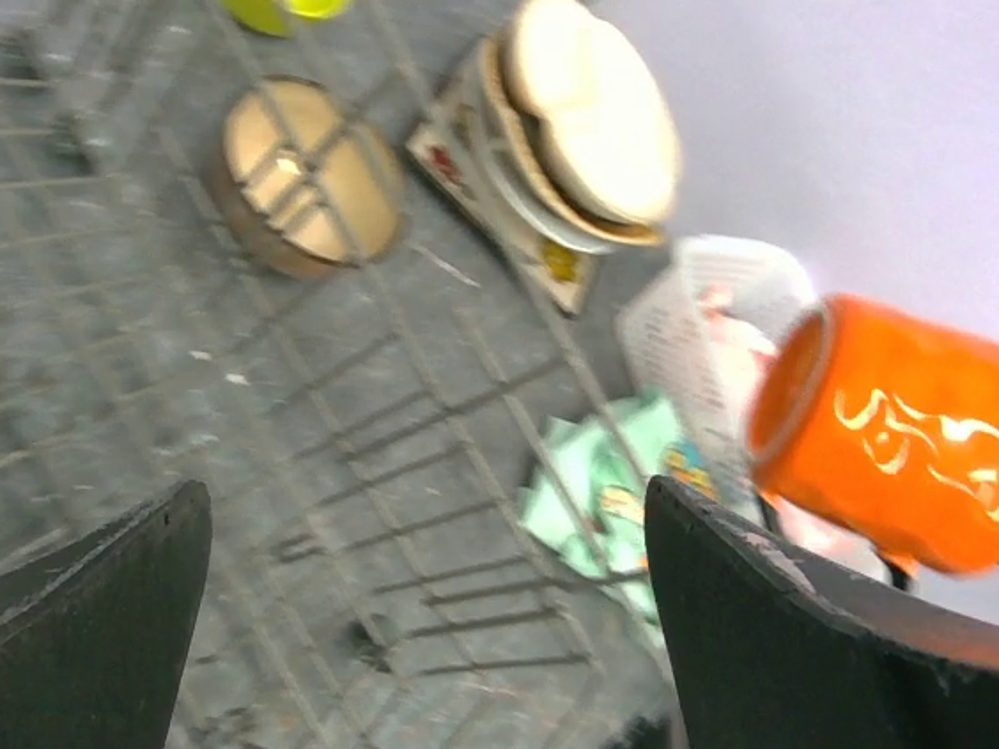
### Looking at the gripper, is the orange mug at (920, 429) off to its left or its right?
Right

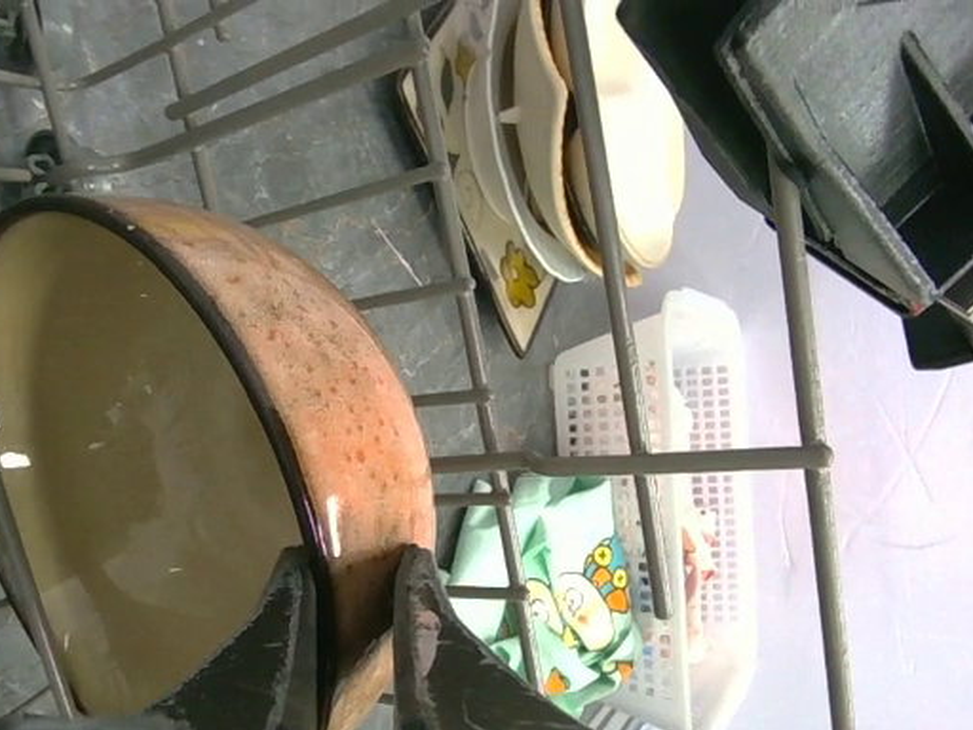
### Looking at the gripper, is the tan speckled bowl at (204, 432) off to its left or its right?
Left

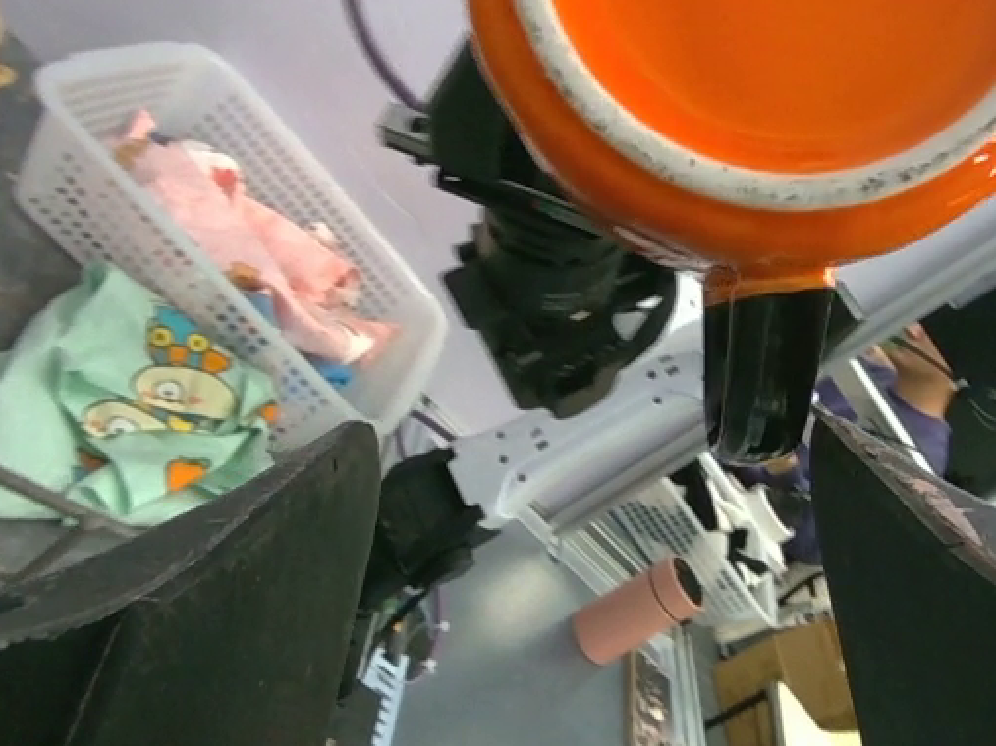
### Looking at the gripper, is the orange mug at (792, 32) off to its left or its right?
Right

